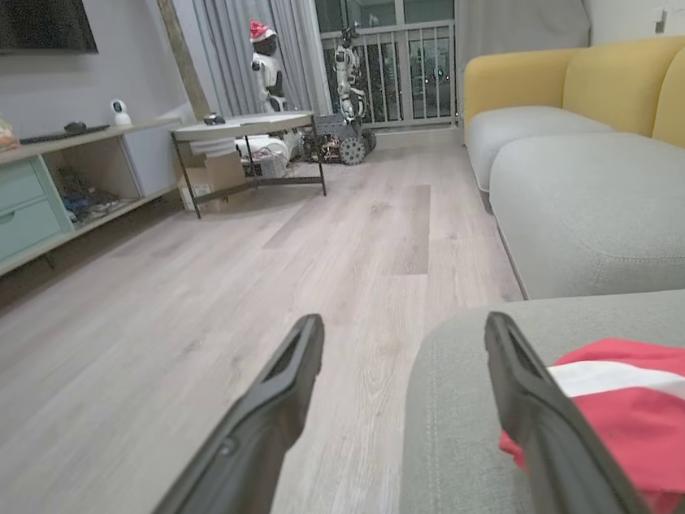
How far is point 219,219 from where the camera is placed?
2.367m

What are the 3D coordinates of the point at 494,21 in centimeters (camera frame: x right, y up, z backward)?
(123.1, 191.6, -317.9)

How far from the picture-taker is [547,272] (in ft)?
2.583

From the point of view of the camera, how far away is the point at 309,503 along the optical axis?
2.282 feet

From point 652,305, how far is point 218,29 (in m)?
3.802

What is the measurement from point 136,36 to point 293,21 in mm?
1328

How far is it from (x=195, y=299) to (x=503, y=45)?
10.267ft

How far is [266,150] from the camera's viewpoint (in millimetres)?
3185

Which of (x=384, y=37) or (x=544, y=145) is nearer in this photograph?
(x=544, y=145)

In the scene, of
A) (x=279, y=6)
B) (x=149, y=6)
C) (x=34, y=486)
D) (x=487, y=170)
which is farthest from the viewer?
(x=279, y=6)

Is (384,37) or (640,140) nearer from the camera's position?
(640,140)

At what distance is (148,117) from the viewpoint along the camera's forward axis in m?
2.832

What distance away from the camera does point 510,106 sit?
100.46 inches

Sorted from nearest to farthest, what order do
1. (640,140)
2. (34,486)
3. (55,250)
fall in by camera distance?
(34,486), (640,140), (55,250)

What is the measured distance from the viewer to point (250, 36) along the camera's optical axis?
3423 millimetres

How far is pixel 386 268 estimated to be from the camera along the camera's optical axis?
4.819 feet

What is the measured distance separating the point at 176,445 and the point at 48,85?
211.4cm

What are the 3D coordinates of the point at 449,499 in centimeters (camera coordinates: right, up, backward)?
(8.1, -18.5, -30.0)

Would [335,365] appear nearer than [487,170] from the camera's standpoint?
Yes

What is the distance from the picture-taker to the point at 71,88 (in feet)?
7.615

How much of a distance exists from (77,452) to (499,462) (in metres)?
0.934

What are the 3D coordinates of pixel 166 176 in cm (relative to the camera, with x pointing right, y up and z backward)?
(-96.1, 44.7, -242.5)

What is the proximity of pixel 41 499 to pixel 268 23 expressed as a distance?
11.841 feet
